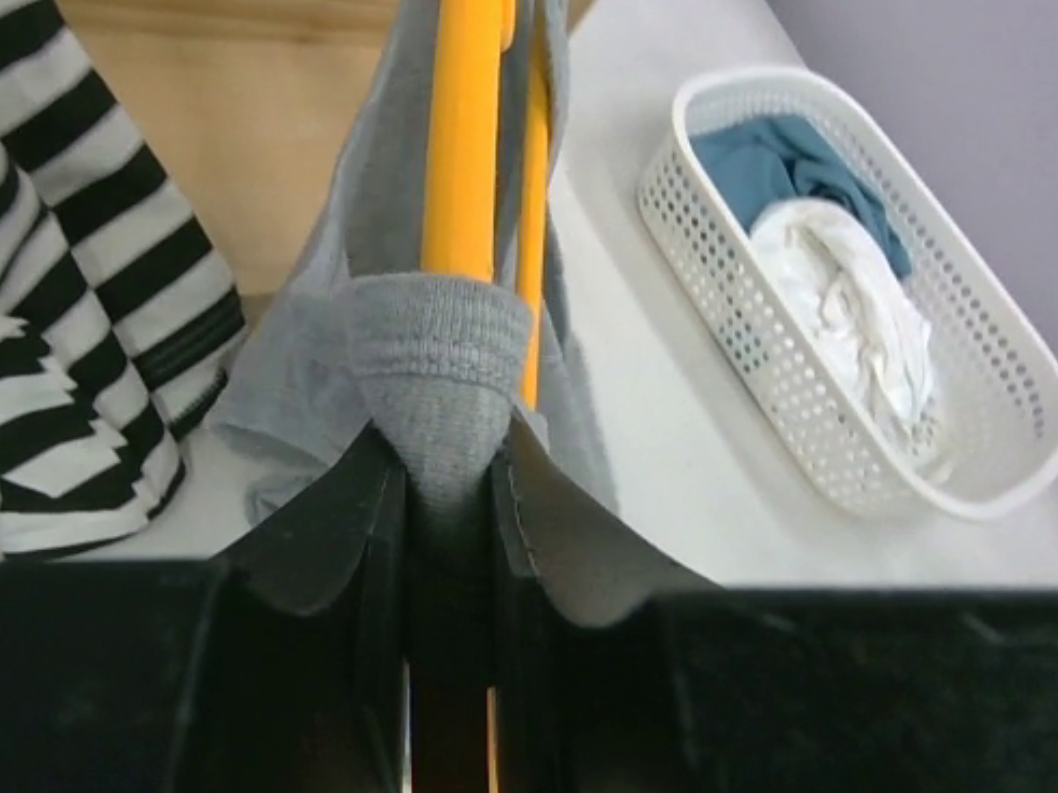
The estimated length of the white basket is 13.7 inches.
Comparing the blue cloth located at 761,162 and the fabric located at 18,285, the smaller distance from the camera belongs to the fabric.
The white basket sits 25.4 inches from the camera.
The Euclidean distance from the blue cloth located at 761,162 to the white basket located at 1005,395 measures 10.2 inches.
